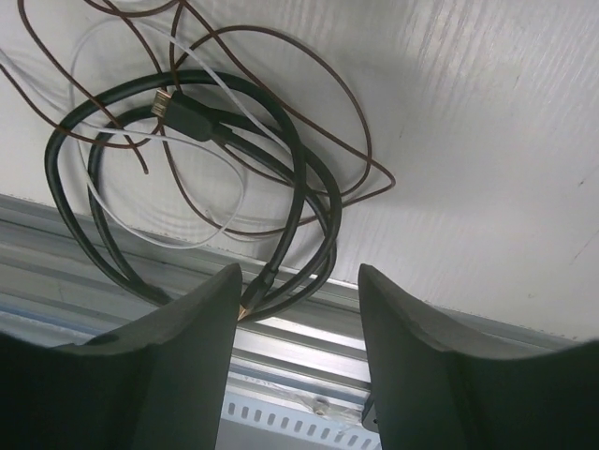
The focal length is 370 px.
camera range to the surface at column 416, row 124:
15.8 cm.
the surface at column 499, row 175/the surface at column 163, row 336 farther from lens:
The surface at column 499, row 175.
the surface at column 505, row 148 depth from viewpoint:
15.8 cm.
the surface at column 153, row 140 vs the surface at column 395, row 352 depth delta:
9.5 cm.
viewer distance to the surface at column 578, row 53:
13.6 cm.
the surface at column 578, row 53 / the surface at column 163, row 336 distance:
17.0 cm.
dist the surface at column 499, row 175 to the surface at column 505, row 148:
1.3 cm.
3D dist the surface at column 395, row 352 to the surface at column 416, row 124:
10.8 cm.
